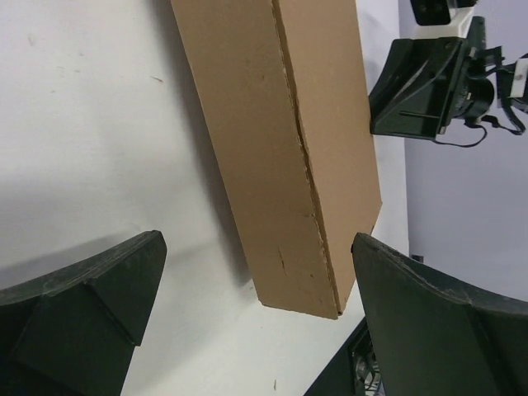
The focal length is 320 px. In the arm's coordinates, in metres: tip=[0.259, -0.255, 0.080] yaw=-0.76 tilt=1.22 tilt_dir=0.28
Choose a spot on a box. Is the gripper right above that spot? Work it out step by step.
Box: pixel (277, 63)
Where the gripper would land: (159, 230)
Error right in the image ≈ 0.006 m
Error up in the image ≈ 0.083 m
Image right, in the arm's axes = (cos(yaw), sin(yaw)) = (cos(-0.76), sin(-0.76)) = (0.725, -0.689)
Image up, in the arm's axes = (-sin(yaw), cos(yaw)) = (0.689, 0.725)
Move = error right × image right + error up × image up = 0.006 × (0.725, -0.689) + 0.083 × (0.689, 0.725) = (0.062, 0.056) m
New position = tip + move = (0.259, -0.255) + (0.062, 0.056) = (0.321, -0.199) m
Length of the move = √(0.062² + 0.056²) = 0.084 m
Lined up (within 0.02 m)? 0.084 ≥ 0.02, so no
